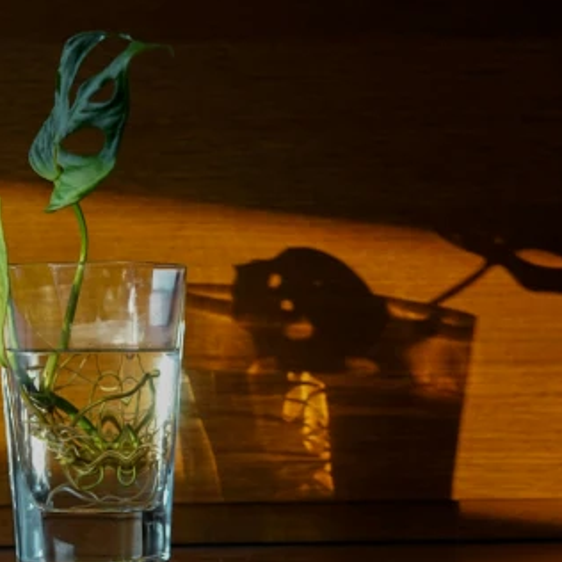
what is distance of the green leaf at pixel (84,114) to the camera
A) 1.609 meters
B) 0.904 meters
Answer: B) 0.904 meters
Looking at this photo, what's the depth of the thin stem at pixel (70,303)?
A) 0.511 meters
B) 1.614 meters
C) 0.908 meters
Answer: C) 0.908 meters
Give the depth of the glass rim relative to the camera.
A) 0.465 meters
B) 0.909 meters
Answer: B) 0.909 meters
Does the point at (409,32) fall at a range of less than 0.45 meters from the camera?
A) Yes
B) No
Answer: B) No
